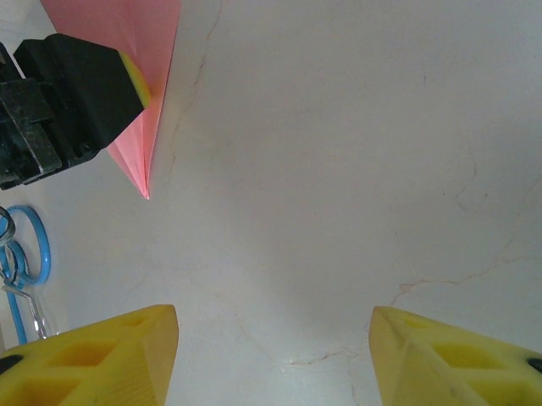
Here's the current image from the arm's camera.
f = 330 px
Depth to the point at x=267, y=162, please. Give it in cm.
I'd estimate 18.0 cm.
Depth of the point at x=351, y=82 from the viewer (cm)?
Close to 14.6 cm.
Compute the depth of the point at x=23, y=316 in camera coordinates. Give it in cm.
The point at x=23, y=316 sits about 47.6 cm away.
